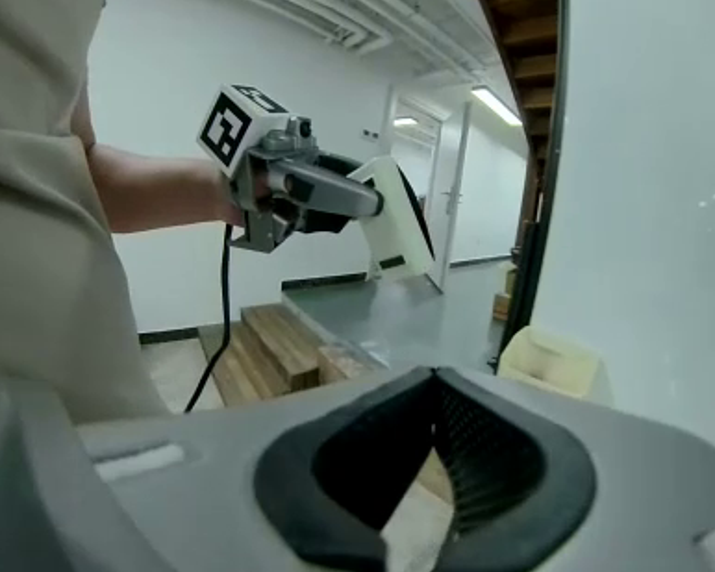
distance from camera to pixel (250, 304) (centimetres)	238.5
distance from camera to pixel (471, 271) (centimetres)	373.3
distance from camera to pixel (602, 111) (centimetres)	24.2
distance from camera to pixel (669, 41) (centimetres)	12.9
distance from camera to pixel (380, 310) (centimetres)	230.6
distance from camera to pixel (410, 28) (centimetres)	164.6
